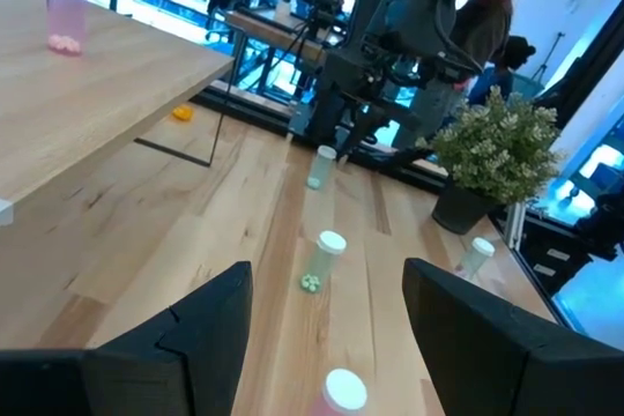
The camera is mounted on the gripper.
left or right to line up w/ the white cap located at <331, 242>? Right.
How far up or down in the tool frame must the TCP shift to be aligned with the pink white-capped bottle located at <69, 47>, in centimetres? 7.5 centimetres up.
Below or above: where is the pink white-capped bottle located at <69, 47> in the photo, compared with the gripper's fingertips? Above.
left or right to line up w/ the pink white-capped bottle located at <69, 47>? Left.
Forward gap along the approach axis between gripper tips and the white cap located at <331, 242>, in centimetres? 22.5 centimetres.
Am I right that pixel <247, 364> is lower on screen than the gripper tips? Yes.
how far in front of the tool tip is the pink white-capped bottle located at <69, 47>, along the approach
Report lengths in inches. 7.6 inches.
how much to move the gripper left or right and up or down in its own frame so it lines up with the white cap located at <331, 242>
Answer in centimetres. 2.5 centimetres right, 9.2 centimetres down.
